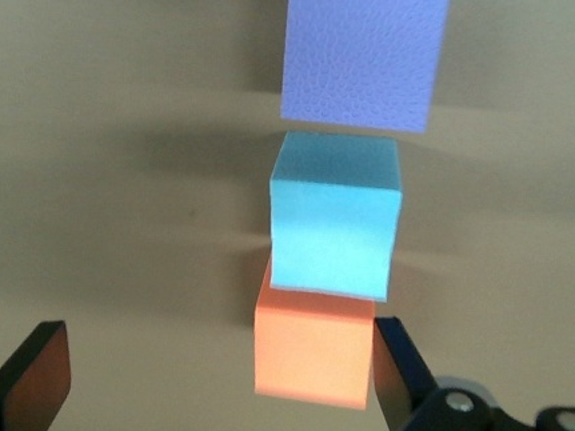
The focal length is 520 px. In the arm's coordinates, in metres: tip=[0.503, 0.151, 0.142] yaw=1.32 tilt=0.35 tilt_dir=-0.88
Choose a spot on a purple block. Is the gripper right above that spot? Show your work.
Purple block: pixel (366, 27)
Going straight down, the gripper lands at: (269, 197)
Offset right in the picture ≈ 0.038 m
Offset up in the picture ≈ 0.080 m
Picture right, in the arm's axes = (cos(yaw), sin(yaw)) = (cos(1.32), sin(1.32)) = (0.248, 0.969)
Picture up, in the arm's axes = (-sin(yaw), cos(yaw)) = (-0.969, 0.248)
Move = offset right · picture right + offset up · picture up = 0.038 · (0.248, 0.969) + 0.080 · (-0.969, 0.248) = (-0.068, 0.057) m
Goal = tip + move = (0.503, 0.151) + (-0.068, 0.057) = (0.435, 0.208) m
Length of the move = √((-0.068)² + 0.057²) = 0.089 m
Lined up (within 0.02 m)? 0.089 ≥ 0.02, so no
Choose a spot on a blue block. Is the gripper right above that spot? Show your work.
Blue block: pixel (336, 194)
Going straight down, the gripper lands at: (269, 197)
Offset right in the picture ≈ 0.031 m
Offset up in the picture ≈ 0.005 m
Picture right, in the arm's axes = (cos(yaw), sin(yaw)) = (cos(1.32), sin(1.32)) = (0.248, 0.969)
Picture up, in the arm's axes = (-sin(yaw), cos(yaw)) = (-0.969, 0.248)
Move = offset right · picture right + offset up · picture up = 0.031 · (0.248, 0.969) + 0.005 · (-0.969, 0.248) = (0.003, 0.031) m
Goal = tip + move = (0.503, 0.151) + (0.003, 0.031) = (0.506, 0.182) m
Length of the move = √(0.003² + 0.031²) = 0.031 m
Lined up (within 0.02 m)? 0.031 ≥ 0.02, so no
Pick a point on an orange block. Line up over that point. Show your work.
Orange block: pixel (312, 336)
Going straight down, the gripper lands at: (269, 197)
Offset right in the picture ≈ 0.023 m
Offset up in the picture ≈ -0.083 m
Picture right, in the arm's axes = (cos(yaw), sin(yaw)) = (cos(1.32), sin(1.32)) = (0.248, 0.969)
Picture up, in the arm's axes = (-sin(yaw), cos(yaw)) = (-0.969, 0.248)
Move = offset right · picture right + offset up · picture up = 0.023 · (0.248, 0.969) + (-0.083) · (-0.969, 0.248) = (0.086, 0.002) m
Goal = tip + move = (0.503, 0.151) + (0.086, 0.002) = (0.589, 0.153) m
Length of the move = √(0.086² + 0.002²) = 0.086 m
Lined up to begin with (within 0.02 m)? 0.086 ≥ 0.02, so no
